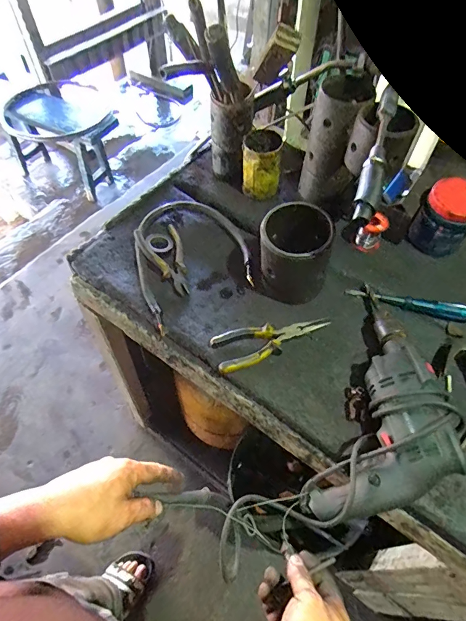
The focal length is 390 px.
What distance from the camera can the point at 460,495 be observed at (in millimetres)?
498

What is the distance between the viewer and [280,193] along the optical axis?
2.549 feet

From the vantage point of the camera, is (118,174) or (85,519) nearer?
(85,519)

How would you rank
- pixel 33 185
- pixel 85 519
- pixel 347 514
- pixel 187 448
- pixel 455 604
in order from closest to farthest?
pixel 85 519, pixel 347 514, pixel 455 604, pixel 187 448, pixel 33 185

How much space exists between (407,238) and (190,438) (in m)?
0.87

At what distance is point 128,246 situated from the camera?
0.74 m

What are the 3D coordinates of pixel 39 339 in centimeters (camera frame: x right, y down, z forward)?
(-70.5, 10.4, 142.0)

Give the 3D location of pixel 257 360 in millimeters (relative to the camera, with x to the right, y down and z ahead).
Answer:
(38, 76, 599)

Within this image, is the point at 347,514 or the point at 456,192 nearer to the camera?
the point at 347,514

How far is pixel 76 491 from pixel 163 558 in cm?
87.2

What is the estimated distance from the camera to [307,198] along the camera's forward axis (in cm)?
74.3

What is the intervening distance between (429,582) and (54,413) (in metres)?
1.13

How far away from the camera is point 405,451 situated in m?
0.47

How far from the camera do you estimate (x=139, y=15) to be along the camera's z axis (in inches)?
80.86

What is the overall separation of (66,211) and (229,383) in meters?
1.74

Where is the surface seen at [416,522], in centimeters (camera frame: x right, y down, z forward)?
(23.8, 27.5, 50.5)

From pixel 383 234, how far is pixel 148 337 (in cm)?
45.6

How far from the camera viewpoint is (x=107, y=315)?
2.300 ft

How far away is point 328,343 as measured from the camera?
62.7 centimetres

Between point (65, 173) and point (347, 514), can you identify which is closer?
point (347, 514)

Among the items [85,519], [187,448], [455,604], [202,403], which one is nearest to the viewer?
[85,519]

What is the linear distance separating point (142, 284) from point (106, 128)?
4.787 feet

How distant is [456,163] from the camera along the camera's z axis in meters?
1.15
